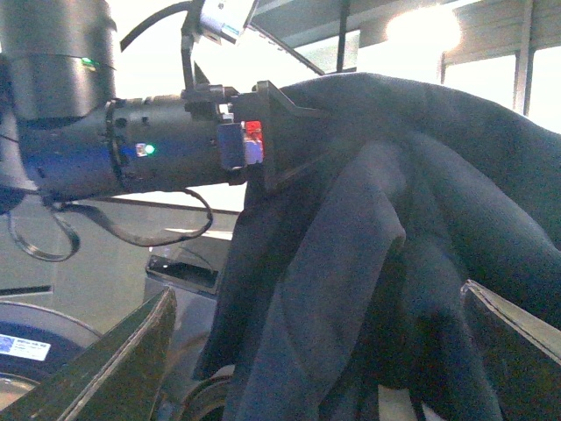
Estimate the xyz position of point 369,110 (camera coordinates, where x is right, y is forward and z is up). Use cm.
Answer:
(4.8, 19.0, 5.7)

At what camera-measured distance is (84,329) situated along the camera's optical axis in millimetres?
585

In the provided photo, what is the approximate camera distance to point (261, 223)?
207mm

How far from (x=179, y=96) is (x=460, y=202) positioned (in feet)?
0.49

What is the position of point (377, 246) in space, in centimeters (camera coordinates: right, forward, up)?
(4.1, 14.8, -1.4)

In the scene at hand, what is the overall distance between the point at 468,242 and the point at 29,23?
23.5cm

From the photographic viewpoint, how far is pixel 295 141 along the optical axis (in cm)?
19.3

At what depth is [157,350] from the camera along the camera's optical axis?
0.09 meters

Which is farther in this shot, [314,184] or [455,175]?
[314,184]

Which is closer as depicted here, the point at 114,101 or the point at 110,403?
the point at 110,403

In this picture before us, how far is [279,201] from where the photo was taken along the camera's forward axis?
0.20 meters

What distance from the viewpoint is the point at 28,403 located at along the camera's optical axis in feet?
0.20

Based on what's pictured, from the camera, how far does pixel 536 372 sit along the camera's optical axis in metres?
0.07

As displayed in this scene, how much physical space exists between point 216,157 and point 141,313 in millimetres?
114

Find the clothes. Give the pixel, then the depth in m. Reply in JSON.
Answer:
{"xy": [395, 219], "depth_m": 0.150}

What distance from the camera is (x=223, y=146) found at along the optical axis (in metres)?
0.14
